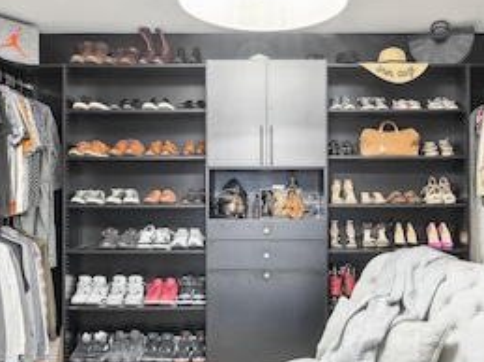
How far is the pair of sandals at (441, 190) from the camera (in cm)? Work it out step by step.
Edge pixels: (422, 195), (456, 195)
True size ≈ 24.2 cm
Size in the image = 456 − 422 = 34 px
Focal length ≈ 570 px
Depth = focal length × true size / size in the image = 570 × 24.2 / 34 = 405.7 cm
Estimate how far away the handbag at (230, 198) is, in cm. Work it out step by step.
Edge pixels: (231, 178), (231, 218)
True size ≈ 27.9 cm
Size in the image = 218 − 178 = 40 px
Depth = focal length × true size / size in the image = 570 × 27.9 / 40 = 397.6 cm
